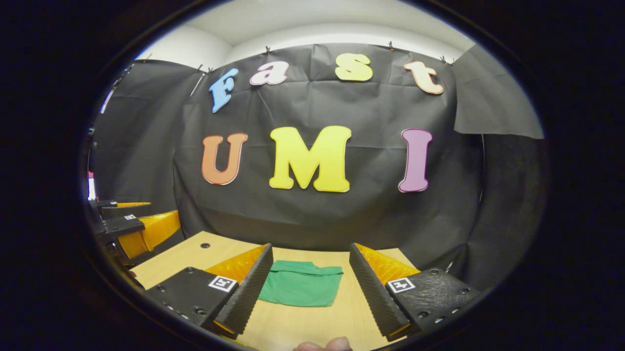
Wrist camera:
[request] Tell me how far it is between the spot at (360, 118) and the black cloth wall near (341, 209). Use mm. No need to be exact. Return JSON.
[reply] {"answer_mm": 462}
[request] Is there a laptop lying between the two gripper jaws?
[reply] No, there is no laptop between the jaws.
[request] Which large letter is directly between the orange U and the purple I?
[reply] The yellow letter M is between them.
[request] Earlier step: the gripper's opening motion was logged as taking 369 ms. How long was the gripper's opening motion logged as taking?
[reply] 369 ms
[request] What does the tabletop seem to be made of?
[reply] It seems to be made of pale wood.
